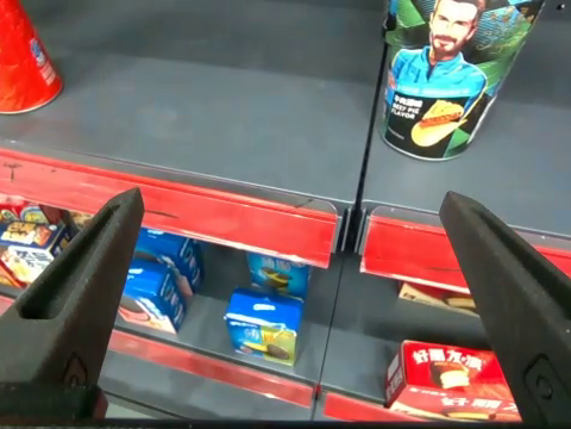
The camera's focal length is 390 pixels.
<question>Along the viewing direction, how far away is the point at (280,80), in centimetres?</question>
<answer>Its depth is about 34.9 cm.</answer>
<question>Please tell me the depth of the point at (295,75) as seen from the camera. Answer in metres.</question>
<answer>Around 0.354 m.</answer>
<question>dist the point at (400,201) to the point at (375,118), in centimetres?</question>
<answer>Roughly 9.0 cm in a straight line.</answer>
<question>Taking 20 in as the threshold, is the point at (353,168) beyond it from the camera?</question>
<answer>no</answer>
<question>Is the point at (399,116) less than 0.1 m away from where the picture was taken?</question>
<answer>no</answer>
